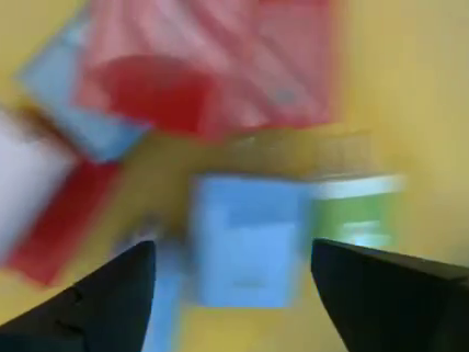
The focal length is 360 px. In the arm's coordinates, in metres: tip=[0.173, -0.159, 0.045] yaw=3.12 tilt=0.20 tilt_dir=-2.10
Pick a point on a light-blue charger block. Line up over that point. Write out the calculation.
Light-blue charger block: pixel (251, 212)
Spot straight below the gripper: (223, 228)
Offset right in the picture ≈ 0.011 m
Offset up in the picture ≈ 0.006 m
Picture right, in the arm's axes = (cos(yaw), sin(yaw)) = (cos(3.12), sin(3.12)) = (-1.000, 0.022)
Picture up, in the arm's axes = (-sin(yaw), cos(yaw)) = (-0.022, -1.000)
Move = offset right · picture right + offset up · picture up = 0.011 · (-1.000, 0.022) + 0.006 · (-0.022, -1.000) = (-0.011, -0.006) m
Target = tip + move = (0.173, -0.159) + (-0.011, -0.006) = (0.162, -0.165) m
Distance to move = √((-0.011)² + (-0.006)²) = 0.013 m
Lined up before the move (within 0.02 m)? 0.013 < 0.02, so yes
